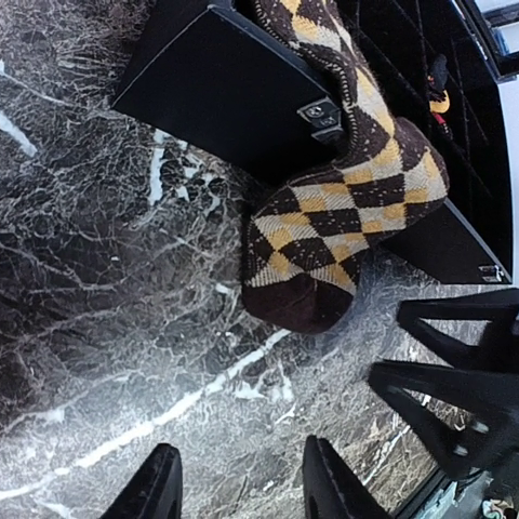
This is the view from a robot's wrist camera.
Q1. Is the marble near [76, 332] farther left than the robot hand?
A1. yes

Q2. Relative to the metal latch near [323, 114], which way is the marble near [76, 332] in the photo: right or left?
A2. left

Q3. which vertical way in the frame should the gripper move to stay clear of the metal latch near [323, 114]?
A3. down

